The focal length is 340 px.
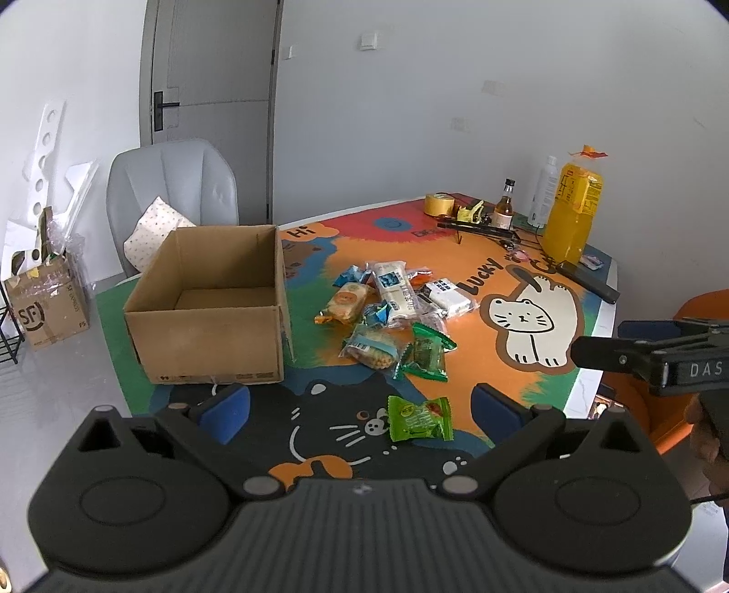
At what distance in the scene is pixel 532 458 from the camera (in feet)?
0.228

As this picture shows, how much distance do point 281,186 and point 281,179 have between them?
4.8cm

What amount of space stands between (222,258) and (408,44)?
4.248 feet

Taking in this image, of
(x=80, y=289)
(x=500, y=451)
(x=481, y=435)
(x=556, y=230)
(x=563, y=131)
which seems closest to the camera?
(x=500, y=451)

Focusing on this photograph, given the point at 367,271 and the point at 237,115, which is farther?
the point at 237,115

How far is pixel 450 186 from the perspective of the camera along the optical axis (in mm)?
1268

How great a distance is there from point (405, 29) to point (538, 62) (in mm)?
614

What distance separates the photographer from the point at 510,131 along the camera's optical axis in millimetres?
1001

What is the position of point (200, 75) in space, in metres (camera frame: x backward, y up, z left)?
(-1.466, 1.323, 0.926)

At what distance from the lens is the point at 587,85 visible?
0.728 metres

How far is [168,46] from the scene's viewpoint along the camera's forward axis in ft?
4.016

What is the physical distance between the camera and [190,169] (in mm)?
1020

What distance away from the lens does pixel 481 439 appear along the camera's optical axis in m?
0.306

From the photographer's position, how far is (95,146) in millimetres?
1239

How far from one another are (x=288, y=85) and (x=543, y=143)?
155.3 cm

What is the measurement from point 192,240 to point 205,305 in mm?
94

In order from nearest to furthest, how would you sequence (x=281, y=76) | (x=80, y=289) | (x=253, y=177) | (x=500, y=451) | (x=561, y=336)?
(x=500, y=451)
(x=561, y=336)
(x=80, y=289)
(x=281, y=76)
(x=253, y=177)

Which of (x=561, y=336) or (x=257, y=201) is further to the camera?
(x=257, y=201)

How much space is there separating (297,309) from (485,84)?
3.620 ft

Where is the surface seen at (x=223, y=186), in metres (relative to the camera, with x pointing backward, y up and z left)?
(-1.067, 0.413, 0.479)

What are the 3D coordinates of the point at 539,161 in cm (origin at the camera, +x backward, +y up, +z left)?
(-96.9, 49.0, -61.0)

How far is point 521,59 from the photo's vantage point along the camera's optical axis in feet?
2.763

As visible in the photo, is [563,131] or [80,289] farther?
[80,289]
